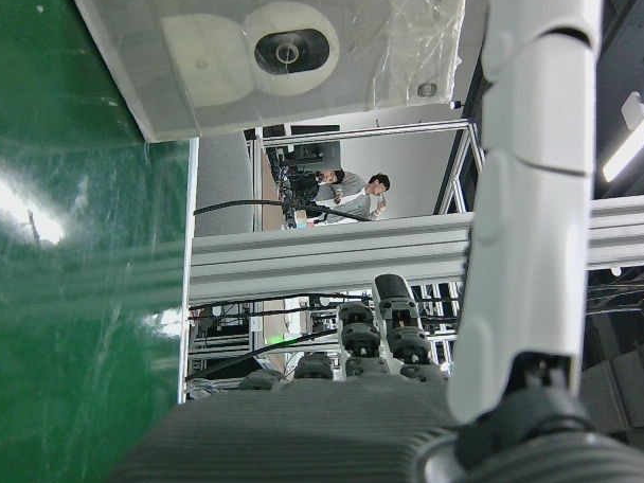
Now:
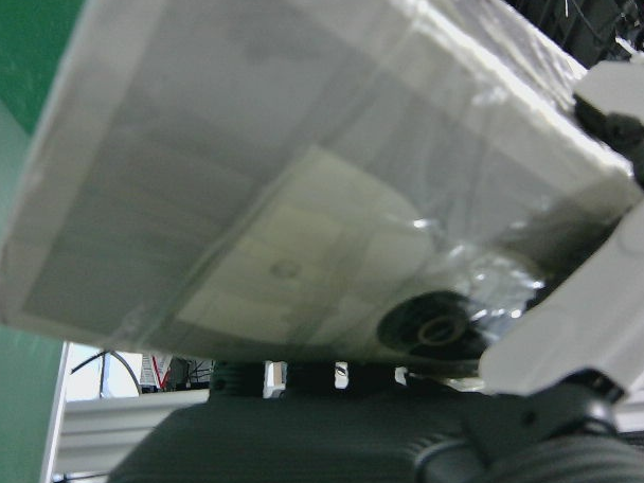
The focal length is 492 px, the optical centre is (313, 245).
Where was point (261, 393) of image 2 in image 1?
on the gripper
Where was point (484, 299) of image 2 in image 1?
out of view
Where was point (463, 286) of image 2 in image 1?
out of view
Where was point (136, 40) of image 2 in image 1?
out of view
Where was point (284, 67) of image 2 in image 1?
out of view
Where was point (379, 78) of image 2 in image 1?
out of view
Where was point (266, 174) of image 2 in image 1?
out of view
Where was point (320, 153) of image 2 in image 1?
out of view
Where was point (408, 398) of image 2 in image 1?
on the gripper
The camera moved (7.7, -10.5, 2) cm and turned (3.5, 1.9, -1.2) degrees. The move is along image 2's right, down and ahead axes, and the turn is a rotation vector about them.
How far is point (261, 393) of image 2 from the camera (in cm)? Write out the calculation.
Match in image 1: it moves with the camera, so can't triangulate
Depth ~ 10.6 cm
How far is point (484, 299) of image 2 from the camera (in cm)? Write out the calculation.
Match in image 1: out of view, so can't triangulate
Depth ~ 9.7 cm
